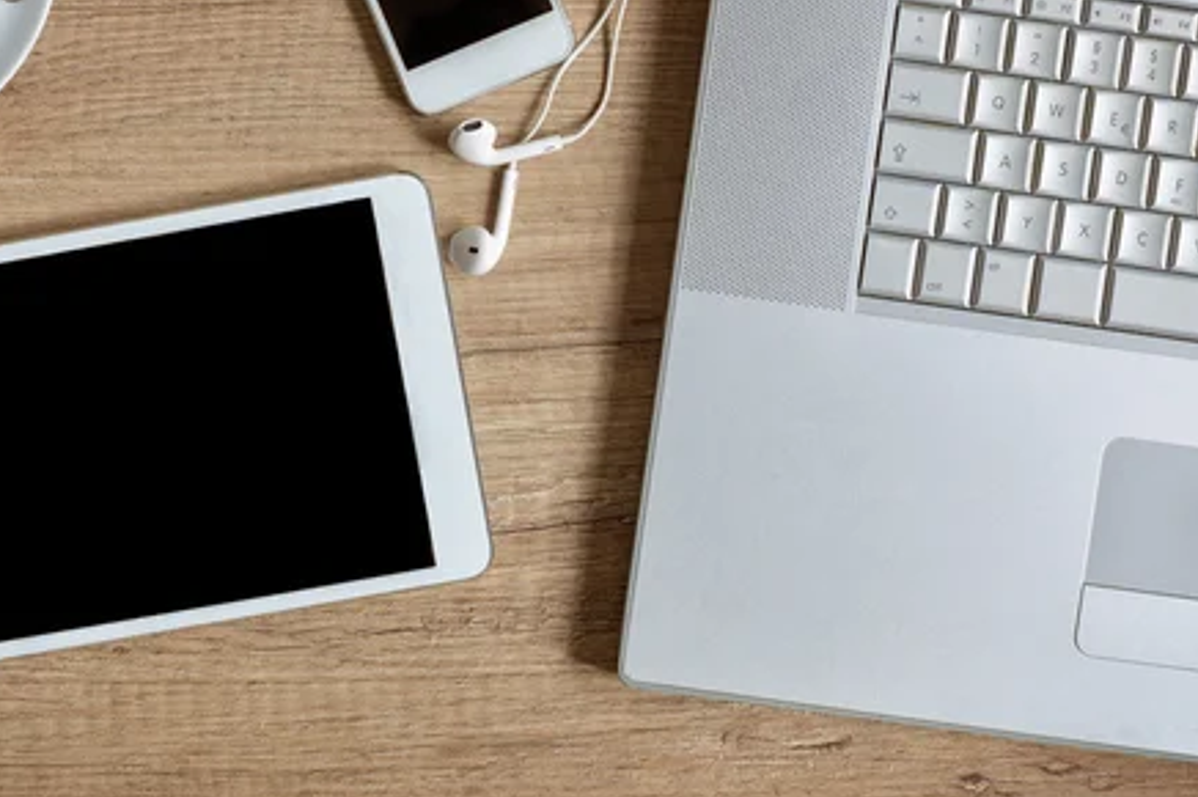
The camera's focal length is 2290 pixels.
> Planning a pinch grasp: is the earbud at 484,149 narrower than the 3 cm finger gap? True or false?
true
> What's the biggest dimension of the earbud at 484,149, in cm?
It comes to about 3.9 cm.
